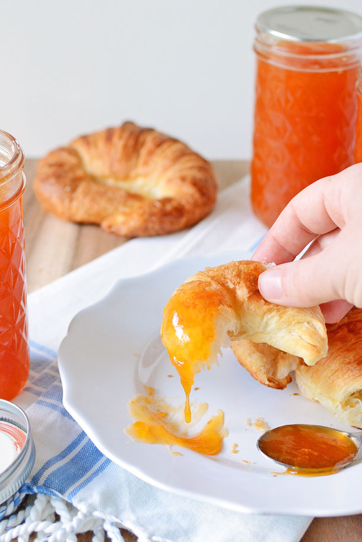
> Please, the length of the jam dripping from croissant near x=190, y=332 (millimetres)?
My estimate is 63 mm.
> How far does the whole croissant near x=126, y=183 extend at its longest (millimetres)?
My estimate is 133 mm.
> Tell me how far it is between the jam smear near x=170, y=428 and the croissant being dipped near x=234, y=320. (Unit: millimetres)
It comes to 61 mm.
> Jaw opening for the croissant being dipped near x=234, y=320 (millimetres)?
Something like 78 mm.
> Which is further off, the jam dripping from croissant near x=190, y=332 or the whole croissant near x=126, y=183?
My answer is the whole croissant.
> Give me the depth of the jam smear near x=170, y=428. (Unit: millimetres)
About 455 mm.
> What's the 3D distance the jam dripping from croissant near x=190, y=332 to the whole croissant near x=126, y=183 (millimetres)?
Approximately 309 mm.
